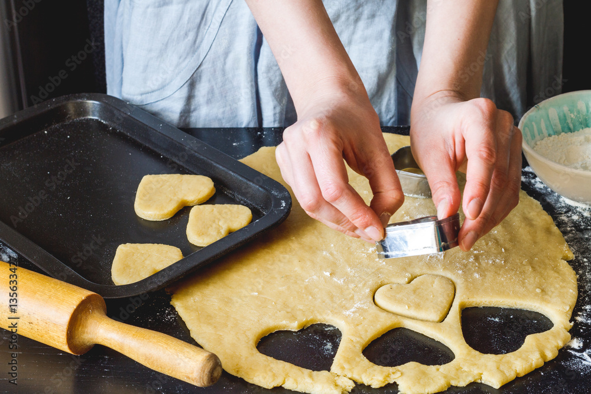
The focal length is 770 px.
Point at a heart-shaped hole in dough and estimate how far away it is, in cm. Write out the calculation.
Position in the image: (500, 328)
Opposite edges: (461, 330), (552, 324)
Size in the image = sqrt((552 - 461)^2 + (330 - 324)^2) = 91 px
True size: about 6.3 cm
Distance from the camera = focal length * true size / size in the image = 770 * 6.3 / 91 = 53.3 cm
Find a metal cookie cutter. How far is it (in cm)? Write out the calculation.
Position in the image: (419, 237)
Opposite edges: (376, 246), (459, 228)
Size in the image = sqrt((459 - 376)^2 + (246 - 228)^2) = 85 px
True size: about 5.5 cm
Distance from the camera = focal length * true size / size in the image = 770 * 5.5 / 85 = 49.8 cm
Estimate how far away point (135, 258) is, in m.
0.56
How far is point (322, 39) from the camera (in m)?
0.57
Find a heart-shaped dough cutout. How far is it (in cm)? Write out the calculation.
Position in the image: (170, 194)
Opposite edges: (134, 204), (213, 184)
Size in the image = sqrt((213 - 134)^2 + (204 - 184)^2) = 81 px
True size: about 6.5 cm
Distance from the camera = focal length * true size / size in the image = 770 * 6.5 / 81 = 61.8 cm
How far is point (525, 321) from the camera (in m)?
0.53
